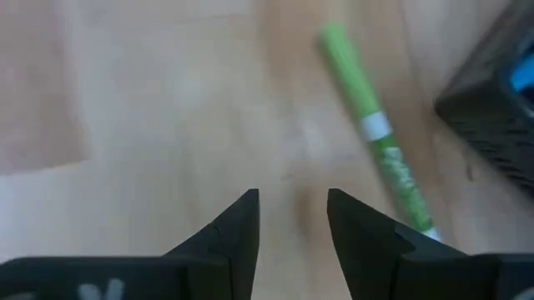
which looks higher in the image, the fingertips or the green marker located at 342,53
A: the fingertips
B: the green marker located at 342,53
B
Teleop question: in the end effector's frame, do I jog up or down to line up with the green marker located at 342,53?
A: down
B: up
B
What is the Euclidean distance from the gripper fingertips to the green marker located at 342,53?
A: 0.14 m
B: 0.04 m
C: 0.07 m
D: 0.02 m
C
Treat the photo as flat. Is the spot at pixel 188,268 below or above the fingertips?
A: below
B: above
A
